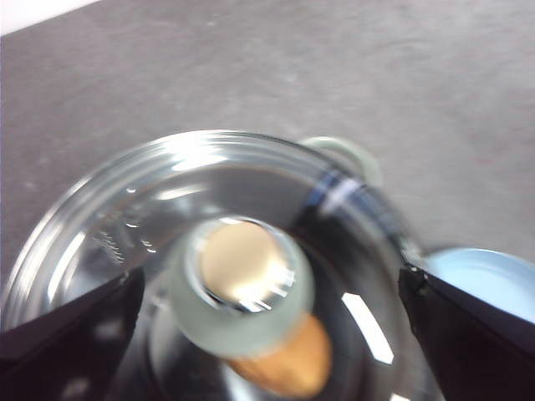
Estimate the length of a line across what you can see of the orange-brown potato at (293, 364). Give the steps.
Actual size ≈ 5.5 cm
Opposite edges: (257, 385), (330, 344)
Size in the image = √((330 − 257)² + (385 − 344)²) = 84 px
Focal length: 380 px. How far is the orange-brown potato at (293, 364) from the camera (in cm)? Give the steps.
Depth = focal length × actual size / size in the image = 380 × 5.5 / 84 = 24.9 cm
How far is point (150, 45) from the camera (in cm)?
51.6
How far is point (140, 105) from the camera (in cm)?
46.1
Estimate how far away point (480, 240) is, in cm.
42.2
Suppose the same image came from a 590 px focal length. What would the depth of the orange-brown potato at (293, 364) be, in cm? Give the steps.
Depth = focal length × actual size / size in the image = 590 × 5.5 / 84 = 38.6 cm
